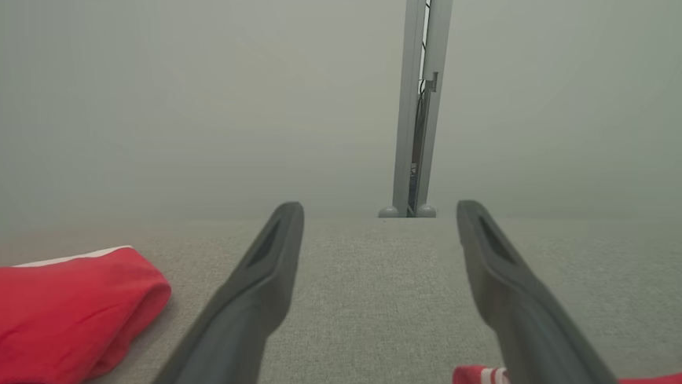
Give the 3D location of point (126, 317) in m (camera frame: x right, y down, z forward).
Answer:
(-0.133, 0.078, 0.254)

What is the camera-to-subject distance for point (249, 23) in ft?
2.028

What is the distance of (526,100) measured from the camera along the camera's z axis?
2.153ft

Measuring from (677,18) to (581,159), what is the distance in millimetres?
284

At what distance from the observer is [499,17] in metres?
0.602

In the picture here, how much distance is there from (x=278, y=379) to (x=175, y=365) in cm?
20.4

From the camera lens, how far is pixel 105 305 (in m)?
0.250

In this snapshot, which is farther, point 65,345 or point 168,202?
point 168,202

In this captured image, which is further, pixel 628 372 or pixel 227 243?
pixel 227 243

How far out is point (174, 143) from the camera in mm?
707

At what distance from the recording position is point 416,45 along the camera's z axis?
62.4 cm

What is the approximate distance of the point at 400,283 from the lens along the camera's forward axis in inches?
13.01

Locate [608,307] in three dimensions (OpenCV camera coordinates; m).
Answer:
(0.218, 0.095, 0.291)

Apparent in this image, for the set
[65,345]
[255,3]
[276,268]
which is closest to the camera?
[276,268]

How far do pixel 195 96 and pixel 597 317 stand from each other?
0.644 meters

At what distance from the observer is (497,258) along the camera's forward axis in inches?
3.17

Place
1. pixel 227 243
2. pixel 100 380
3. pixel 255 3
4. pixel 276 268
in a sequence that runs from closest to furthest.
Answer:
pixel 276 268 → pixel 100 380 → pixel 227 243 → pixel 255 3

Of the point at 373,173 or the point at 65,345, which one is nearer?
the point at 65,345

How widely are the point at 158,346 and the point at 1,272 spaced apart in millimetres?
112

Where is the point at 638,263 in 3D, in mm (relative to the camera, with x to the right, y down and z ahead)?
(295, 72, 351)

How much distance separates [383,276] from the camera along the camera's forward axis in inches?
13.40

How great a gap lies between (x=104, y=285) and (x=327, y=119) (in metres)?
0.475

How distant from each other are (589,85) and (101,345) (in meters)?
0.758
